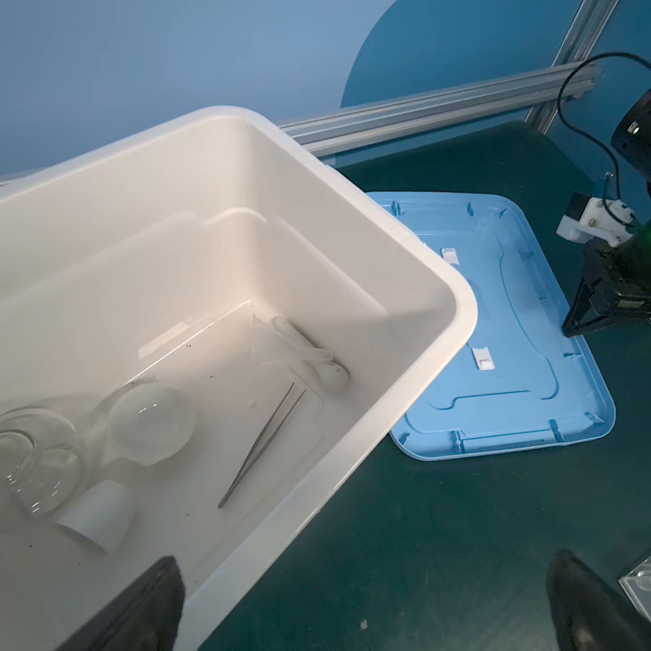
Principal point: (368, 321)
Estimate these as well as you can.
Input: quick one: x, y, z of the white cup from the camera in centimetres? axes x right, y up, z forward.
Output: -18.6, -10.1, 25.6
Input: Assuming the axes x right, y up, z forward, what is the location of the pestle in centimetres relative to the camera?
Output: -2.7, -1.7, 34.7
